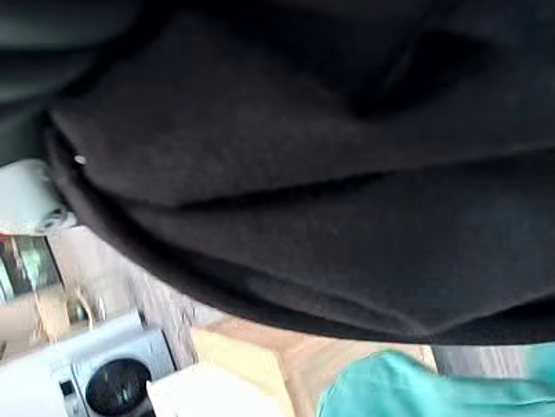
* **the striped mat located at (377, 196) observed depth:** Not visible.
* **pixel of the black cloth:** (394, 144)
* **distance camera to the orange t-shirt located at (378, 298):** Not in view.
